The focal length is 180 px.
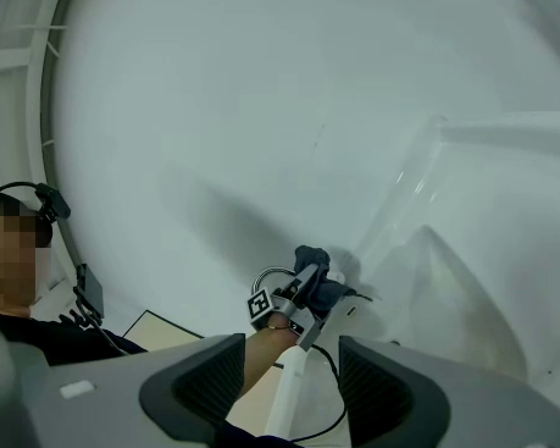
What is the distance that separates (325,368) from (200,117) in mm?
917

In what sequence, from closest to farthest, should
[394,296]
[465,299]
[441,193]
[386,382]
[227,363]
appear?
[386,382], [227,363], [465,299], [441,193], [394,296]

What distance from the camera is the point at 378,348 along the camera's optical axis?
7.3 cm

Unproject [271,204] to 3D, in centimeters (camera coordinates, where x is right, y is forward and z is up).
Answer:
(-2.4, 52.4, 5.5)

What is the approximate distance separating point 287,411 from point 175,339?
87.3 centimetres

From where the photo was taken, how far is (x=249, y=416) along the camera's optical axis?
0.67m

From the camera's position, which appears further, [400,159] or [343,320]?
[343,320]

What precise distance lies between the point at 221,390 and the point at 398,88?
0.53 m

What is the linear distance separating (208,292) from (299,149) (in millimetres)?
705

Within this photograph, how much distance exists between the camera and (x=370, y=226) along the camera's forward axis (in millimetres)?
458

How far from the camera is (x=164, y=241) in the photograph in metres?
0.71

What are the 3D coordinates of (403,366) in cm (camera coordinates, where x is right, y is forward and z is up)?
(5.1, 5.3, -5.9)

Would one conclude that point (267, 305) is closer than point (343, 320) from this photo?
Yes

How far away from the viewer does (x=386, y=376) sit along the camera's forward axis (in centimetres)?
5.3

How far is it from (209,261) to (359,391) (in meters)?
0.70

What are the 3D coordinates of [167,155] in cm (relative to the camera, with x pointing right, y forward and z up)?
(-36.3, 54.9, 22.6)

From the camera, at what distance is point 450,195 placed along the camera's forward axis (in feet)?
0.91

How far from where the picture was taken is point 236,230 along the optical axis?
0.60 meters

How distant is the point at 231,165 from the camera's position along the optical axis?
1.659 feet

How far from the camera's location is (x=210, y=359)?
0.07 m

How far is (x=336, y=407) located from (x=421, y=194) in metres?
0.69

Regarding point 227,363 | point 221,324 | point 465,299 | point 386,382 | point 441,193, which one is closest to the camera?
point 386,382

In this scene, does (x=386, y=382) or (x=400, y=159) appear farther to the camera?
(x=400, y=159)
